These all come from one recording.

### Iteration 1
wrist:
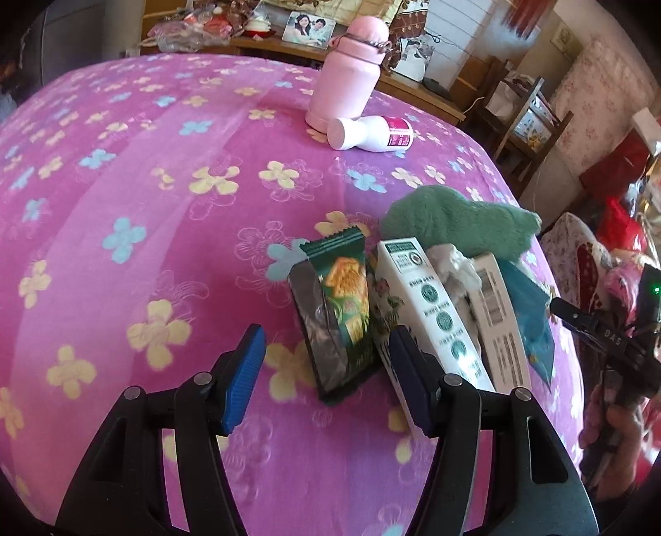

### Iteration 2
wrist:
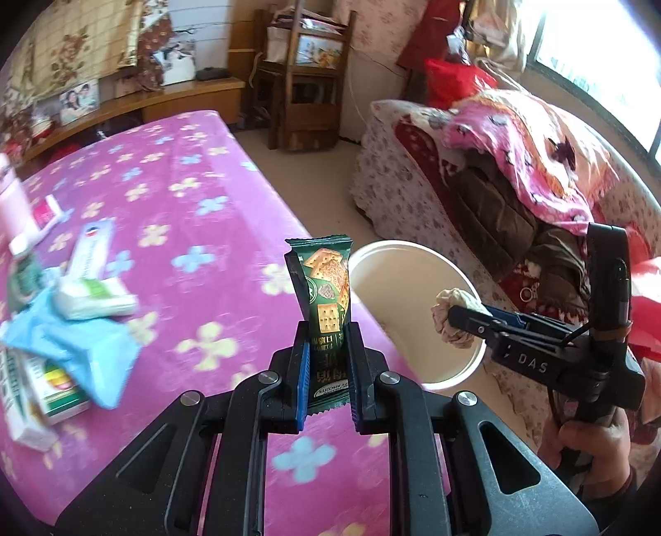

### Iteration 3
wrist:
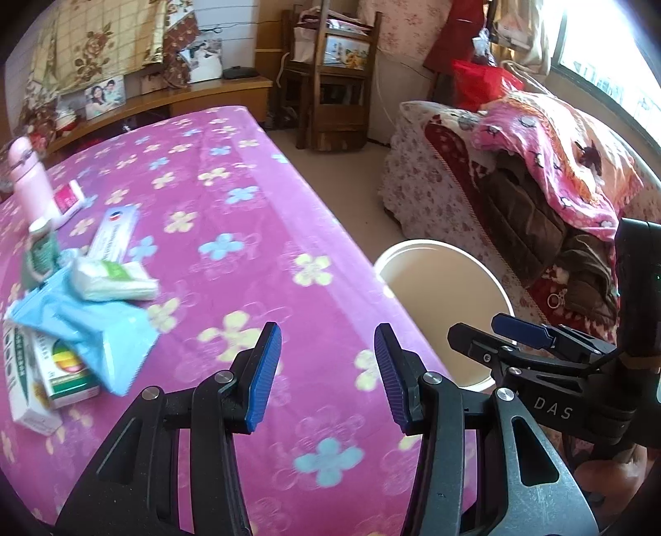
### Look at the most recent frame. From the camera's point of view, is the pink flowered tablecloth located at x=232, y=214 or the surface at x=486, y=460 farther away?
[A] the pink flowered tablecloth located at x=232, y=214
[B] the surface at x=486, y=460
[A] the pink flowered tablecloth located at x=232, y=214

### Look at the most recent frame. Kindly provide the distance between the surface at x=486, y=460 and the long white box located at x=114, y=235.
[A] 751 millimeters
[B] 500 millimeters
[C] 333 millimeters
[C] 333 millimeters

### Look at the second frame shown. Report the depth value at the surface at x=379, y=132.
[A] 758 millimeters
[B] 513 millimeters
[A] 758 millimeters

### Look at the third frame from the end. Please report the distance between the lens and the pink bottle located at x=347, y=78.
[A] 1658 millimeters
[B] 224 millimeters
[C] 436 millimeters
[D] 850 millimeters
[B] 224 millimeters

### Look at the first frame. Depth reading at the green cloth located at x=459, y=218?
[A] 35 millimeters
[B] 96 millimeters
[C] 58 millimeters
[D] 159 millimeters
[D] 159 millimeters

